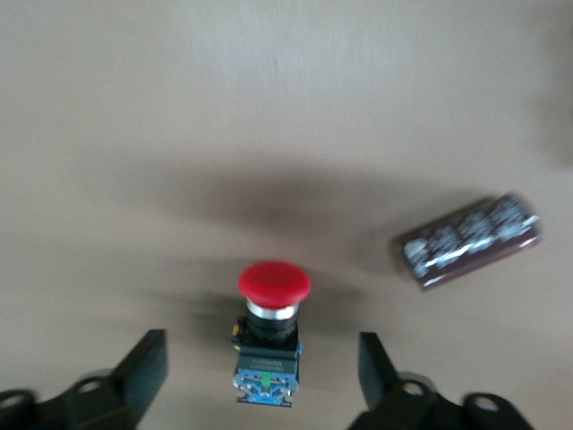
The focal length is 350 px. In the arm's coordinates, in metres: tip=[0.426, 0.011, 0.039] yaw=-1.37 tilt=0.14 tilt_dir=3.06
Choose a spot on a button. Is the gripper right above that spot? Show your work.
Button: at (270, 332)
Going straight down, the gripper lands at: (269, 321)
Gap right in the image ≈ 0.001 m
Gap up in the image ≈ -0.007 m
Image right, in the arm's axes = (cos(yaw), sin(yaw)) = (cos(-1.37), sin(-1.37)) = (0.199, -0.980)
Image up, in the arm's axes = (-sin(yaw), cos(yaw)) = (0.980, 0.199)
Move = gap right · image right + gap up · image up = 0.001 · (0.199, -0.980) + (-0.007) · (0.980, 0.199) = (-0.007, -0.002) m
Target = tip + move = (0.426, 0.011) + (-0.007, -0.002) = (0.419, 0.009) m
Length of the move = √((-0.007)² + (-0.002)²) = 0.007 m
Lined up (within 0.02 m)? 0.007 < 0.02, so yes
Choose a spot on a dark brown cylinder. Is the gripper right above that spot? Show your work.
Dark brown cylinder: at (470, 240)
Going straight down, the gripper lands at: (269, 321)
Gap right in the image ≈ 0.099 m
Gap up in the image ≈ 0.044 m
Image right, in the arm's axes = (cos(yaw), sin(yaw)) = (cos(-1.37), sin(-1.37)) = (0.199, -0.980)
Image up, in the arm's axes = (-sin(yaw), cos(yaw)) = (0.980, 0.199)
Move = gap right · image right + gap up · image up = 0.099 · (0.199, -0.980) + 0.044 · (0.980, 0.199) = (0.063, -0.088) m
Target = tip + move = (0.426, 0.011) + (0.063, -0.088) = (0.489, -0.077) m
Length of the move = √(0.063² + (-0.088)²) = 0.108 m
Lined up (within 0.02 m)? 0.108 ≥ 0.02, so no
